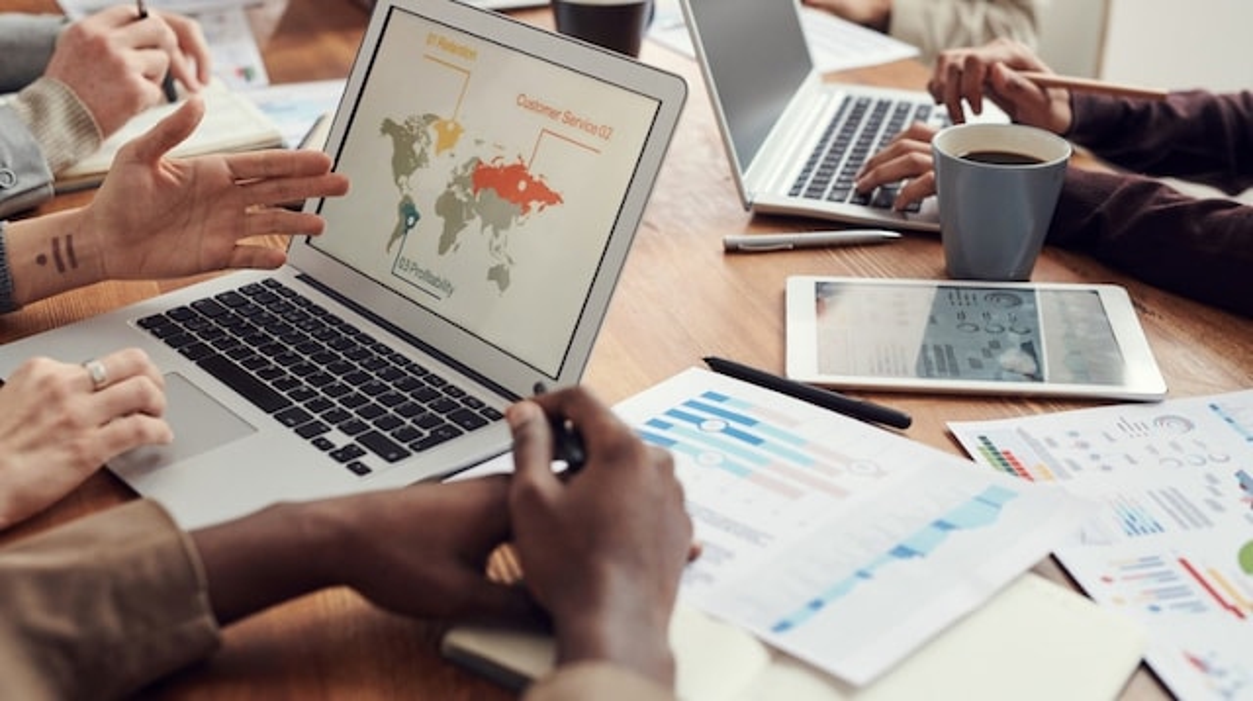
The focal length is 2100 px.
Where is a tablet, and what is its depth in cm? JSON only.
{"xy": [968, 339], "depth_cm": 134.7}
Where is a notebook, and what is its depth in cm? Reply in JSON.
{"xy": [206, 138], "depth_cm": 164.1}
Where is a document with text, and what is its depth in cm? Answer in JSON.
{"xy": [836, 521], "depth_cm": 113.5}
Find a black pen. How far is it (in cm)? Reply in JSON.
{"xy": [813, 394], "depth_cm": 126.5}
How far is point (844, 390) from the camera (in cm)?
129.1
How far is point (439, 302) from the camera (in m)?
1.315
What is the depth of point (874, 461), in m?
1.192
